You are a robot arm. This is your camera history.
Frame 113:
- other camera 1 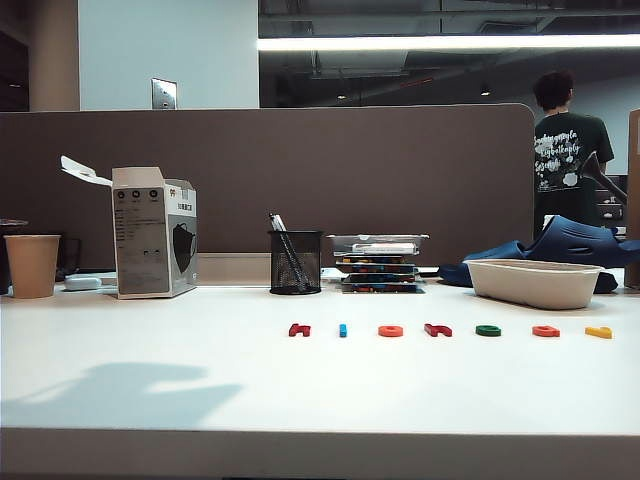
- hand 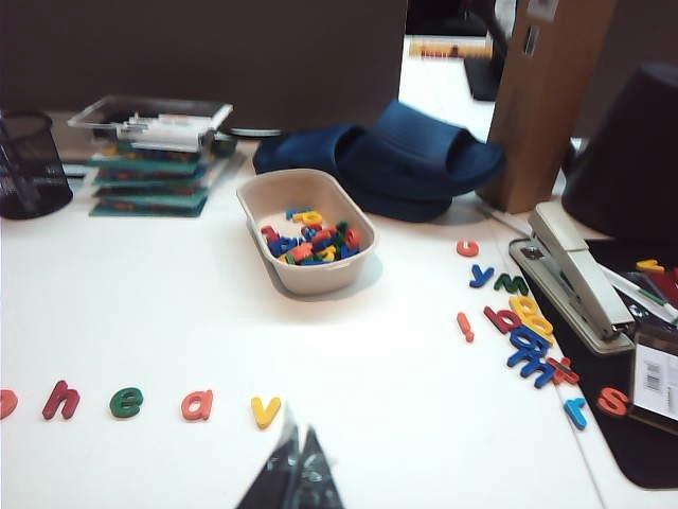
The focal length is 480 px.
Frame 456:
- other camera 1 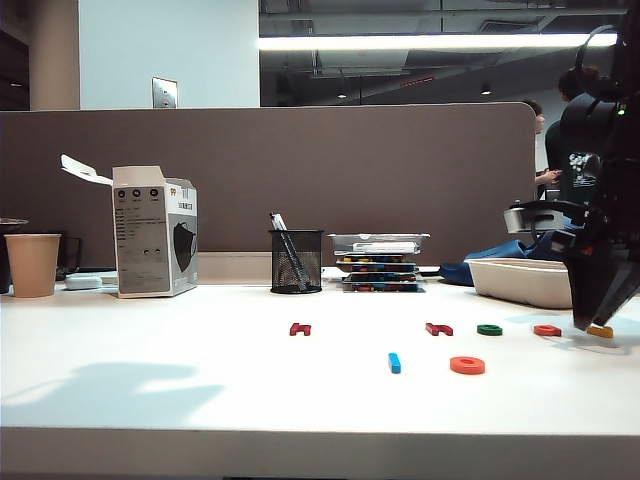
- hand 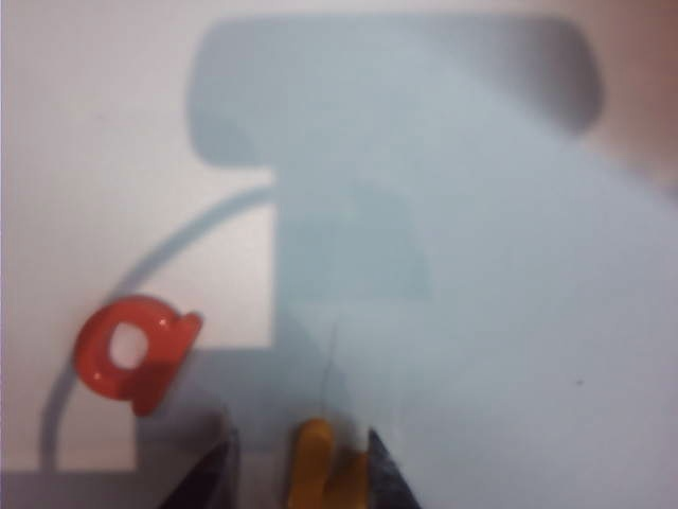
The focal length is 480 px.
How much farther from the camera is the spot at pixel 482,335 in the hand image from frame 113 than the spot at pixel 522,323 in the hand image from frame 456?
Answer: 12.6 in.
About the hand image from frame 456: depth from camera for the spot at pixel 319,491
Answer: Roughly 4.2 in.
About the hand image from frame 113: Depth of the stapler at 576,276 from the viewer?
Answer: Roughly 17.0 in.
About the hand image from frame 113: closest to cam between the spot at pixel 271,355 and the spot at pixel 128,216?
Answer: The spot at pixel 271,355.
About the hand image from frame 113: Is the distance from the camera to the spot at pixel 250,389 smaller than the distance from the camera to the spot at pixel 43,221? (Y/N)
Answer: Y.
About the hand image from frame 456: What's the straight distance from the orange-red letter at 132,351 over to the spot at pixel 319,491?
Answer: Roughly 2.0 in.
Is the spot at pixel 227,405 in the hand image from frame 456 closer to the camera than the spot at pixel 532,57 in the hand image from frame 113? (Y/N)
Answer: Y.
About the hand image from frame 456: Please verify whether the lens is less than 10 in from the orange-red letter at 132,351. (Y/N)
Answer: Y.
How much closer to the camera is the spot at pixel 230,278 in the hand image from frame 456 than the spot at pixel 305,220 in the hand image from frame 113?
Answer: 17.7 in.
